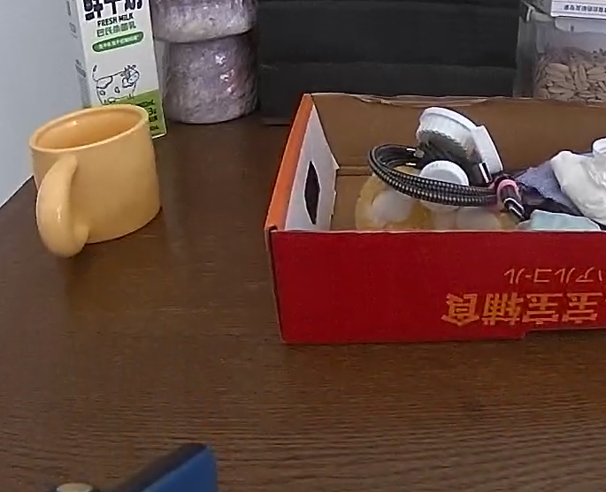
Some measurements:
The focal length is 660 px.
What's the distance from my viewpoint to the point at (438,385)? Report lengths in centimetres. ~32 centimetres
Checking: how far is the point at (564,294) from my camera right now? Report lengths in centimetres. ~32 centimetres
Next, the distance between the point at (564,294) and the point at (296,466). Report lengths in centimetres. ~16 centimetres
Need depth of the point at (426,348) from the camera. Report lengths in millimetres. ~345 millimetres
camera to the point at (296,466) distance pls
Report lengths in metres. ~0.28 metres
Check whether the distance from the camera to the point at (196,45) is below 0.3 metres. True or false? false
